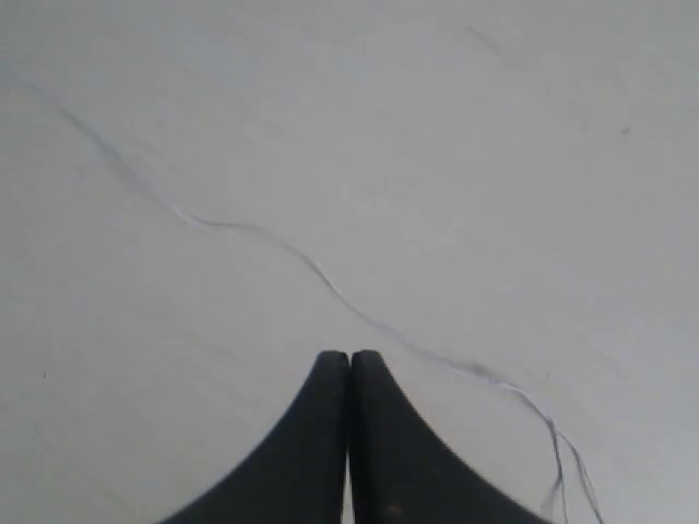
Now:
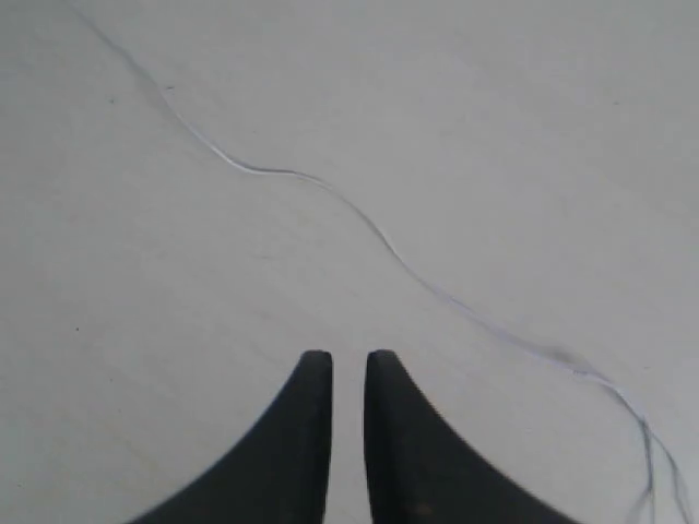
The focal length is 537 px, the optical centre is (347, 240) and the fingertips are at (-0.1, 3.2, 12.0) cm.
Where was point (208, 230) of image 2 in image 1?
[167, 280]
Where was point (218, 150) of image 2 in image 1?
[175, 208]
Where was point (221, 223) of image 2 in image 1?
[179, 272]
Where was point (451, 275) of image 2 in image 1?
[383, 305]
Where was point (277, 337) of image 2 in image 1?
[233, 371]
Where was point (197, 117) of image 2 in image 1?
[155, 180]
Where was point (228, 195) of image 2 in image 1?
[185, 248]
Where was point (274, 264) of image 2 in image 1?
[228, 307]
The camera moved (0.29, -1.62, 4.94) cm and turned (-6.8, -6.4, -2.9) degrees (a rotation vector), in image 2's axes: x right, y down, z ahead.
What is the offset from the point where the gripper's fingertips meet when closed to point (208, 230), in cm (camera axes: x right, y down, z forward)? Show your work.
Same point in image 1: (167, 280)
Lens distortion: small
Without the rotation = (167, 280) rotated by (6.8, 6.4, 2.9) degrees = (232, 209)
Shift in x = 232 - 208 = 24 px
Pixels from centre = 232 - 347 = -115 px
Depth = (focal length · move right - pixels from centre · move ahead) / shift = (537 · 0.29 - (-115) · 4.94) / 24 = (155.73 - (-568.1)) / 24 = 723.83 / 24 = 30.2 cm
Right of the camera = (x - centre x) · depth / focal length = (208 - 347) · 30.2 / 537 = -7.8 cm
Down from the camera = (y - centre y) · depth / focal length = (230 - 240) · 30.2 / 537 = -0.6 cm
From the fingertips = (right, down, depth) - fingertips = (-7.8, -0.6, 30.2) - (-0.1, 3.2, 12.0) = (-7.7, -3.8, 18.2) cm
Between the fingers? no
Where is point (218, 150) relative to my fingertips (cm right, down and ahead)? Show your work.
Same point in image 1: (175, 208)
Lens distortion: small
Without the rotation = (175, 208) rotated by (6.8, 6.4, 2.9) degrees = (241, 138)
Shift in x = 241 - 218 = 23 px
Pixels from centre = 241 - 347 = -106 px
Depth = (focal length · move right - pixels from centre · move ahead) / shift = (537 · 0.29 - (-106) · 4.94) / 23 = (155.73 - (-523.64)) / 23 = 679.37 / 23 = 29.5 cm
Right of the camera = (x - centre x) · depth / focal length = (218 - 347) · 29.5 / 537 = -7.1 cm
Down from the camera = (y - centre y) · depth / focal length = (150 - 240) · 29.5 / 537 = -4.9 cm
From the fingertips = (right, down, depth) - fingertips = (-7.1, -4.9, 29.5) - (-0.1, 3.2, 12.0) = (-7.0, -8.1, 17.5) cm
Between the fingers? no
